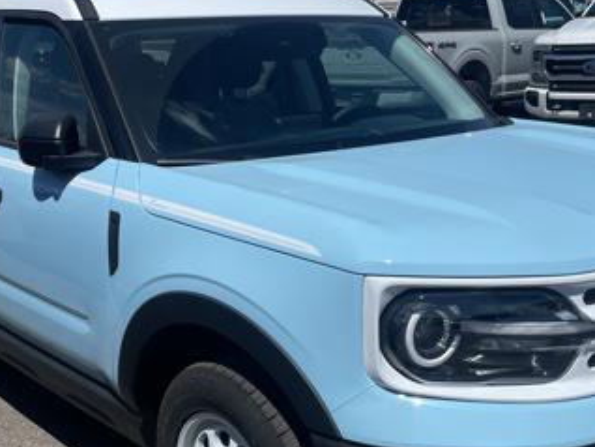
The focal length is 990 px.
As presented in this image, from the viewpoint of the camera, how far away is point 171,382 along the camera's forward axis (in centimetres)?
314

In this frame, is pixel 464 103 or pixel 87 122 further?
pixel 464 103

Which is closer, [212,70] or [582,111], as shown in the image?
[212,70]

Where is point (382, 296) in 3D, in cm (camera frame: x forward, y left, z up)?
(237, -20, -18)

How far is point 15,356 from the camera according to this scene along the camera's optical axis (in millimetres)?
4069

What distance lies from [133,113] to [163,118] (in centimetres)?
10

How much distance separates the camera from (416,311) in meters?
2.37

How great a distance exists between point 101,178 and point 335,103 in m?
1.03

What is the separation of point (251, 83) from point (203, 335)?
1.14 m

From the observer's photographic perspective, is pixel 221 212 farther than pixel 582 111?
No

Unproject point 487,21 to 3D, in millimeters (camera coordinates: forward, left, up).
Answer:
(13885, -2631, 2783)

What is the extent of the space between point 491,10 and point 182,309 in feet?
38.9

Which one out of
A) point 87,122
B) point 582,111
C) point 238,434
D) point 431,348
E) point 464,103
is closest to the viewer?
point 431,348

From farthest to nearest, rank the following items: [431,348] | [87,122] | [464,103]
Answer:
[464,103]
[87,122]
[431,348]

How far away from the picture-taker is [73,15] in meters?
3.64

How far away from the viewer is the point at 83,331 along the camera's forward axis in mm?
3492

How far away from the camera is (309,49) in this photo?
4017 mm

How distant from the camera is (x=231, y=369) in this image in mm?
2825

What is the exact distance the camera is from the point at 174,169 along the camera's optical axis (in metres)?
3.16

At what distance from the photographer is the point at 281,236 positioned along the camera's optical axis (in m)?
2.61

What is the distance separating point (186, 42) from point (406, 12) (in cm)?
1111

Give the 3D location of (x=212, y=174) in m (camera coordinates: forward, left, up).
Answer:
(3.07, 0.26, 0.15)

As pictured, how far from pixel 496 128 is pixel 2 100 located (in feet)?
6.58
